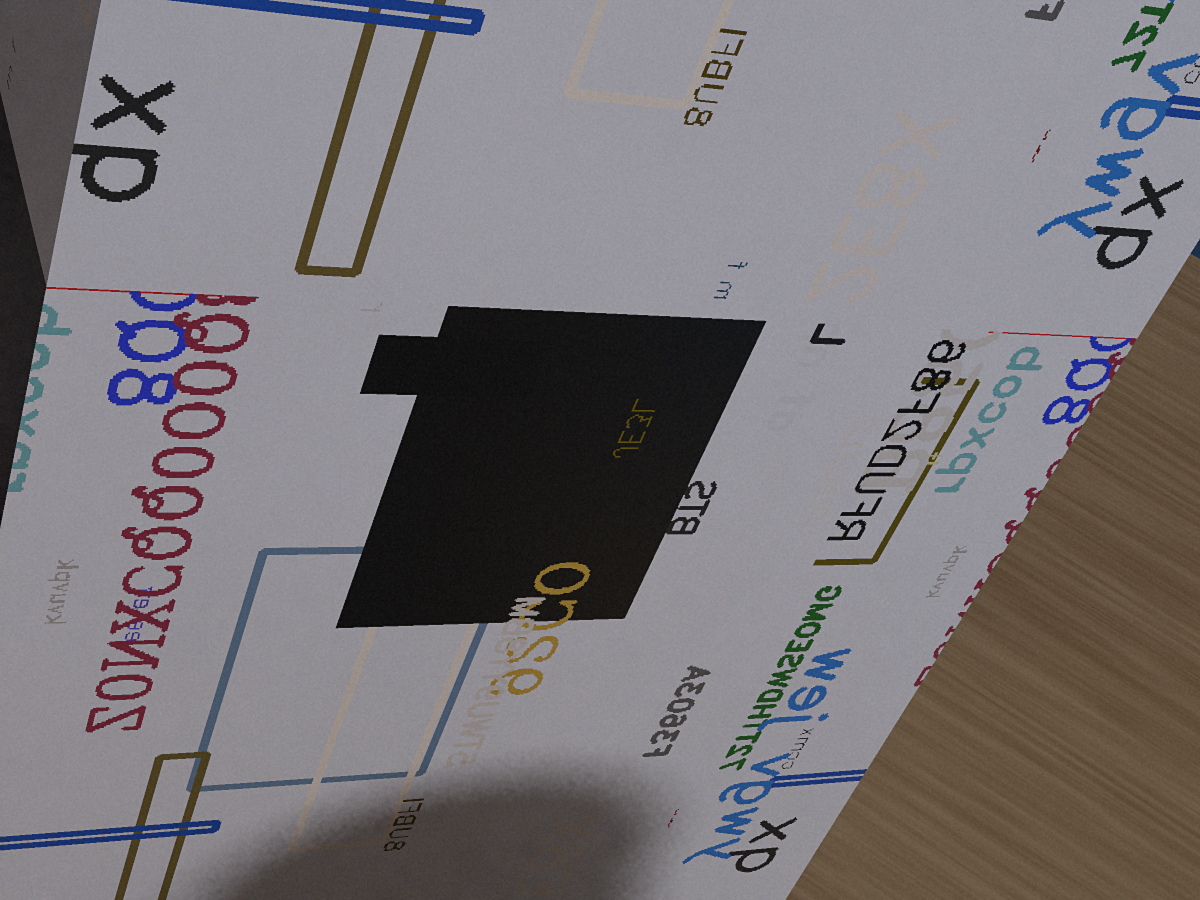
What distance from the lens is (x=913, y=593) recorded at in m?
0.30

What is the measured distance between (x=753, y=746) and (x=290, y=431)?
0.372 feet

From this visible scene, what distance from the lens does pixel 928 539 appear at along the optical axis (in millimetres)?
291

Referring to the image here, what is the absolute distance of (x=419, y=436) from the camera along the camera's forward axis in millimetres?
240

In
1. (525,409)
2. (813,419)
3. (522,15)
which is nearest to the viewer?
(522,15)

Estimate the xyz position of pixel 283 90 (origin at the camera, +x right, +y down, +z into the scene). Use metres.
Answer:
(-0.032, -0.036, 0.199)

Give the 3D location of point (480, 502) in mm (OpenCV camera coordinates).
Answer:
(-15, 7, 252)

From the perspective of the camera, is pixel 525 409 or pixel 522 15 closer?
pixel 522 15

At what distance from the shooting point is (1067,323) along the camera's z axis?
26.7 cm

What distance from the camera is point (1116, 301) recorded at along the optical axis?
26.7 centimetres

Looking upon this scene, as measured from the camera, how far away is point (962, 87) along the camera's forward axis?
230 mm

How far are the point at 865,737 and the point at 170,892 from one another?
0.372 ft

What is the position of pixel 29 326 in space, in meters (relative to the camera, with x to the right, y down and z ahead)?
(-0.062, -0.013, 0.213)

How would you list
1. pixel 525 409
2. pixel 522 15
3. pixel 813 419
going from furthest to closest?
pixel 813 419
pixel 525 409
pixel 522 15

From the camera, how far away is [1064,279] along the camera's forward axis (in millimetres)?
260

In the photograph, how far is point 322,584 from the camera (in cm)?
25.2

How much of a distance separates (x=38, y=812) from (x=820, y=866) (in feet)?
0.62

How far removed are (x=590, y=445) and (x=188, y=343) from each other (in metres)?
0.06

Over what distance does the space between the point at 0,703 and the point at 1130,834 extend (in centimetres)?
28.3

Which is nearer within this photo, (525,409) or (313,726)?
(525,409)

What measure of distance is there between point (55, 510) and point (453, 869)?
0.11 metres

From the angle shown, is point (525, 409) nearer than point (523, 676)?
Yes

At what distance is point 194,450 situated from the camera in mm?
229
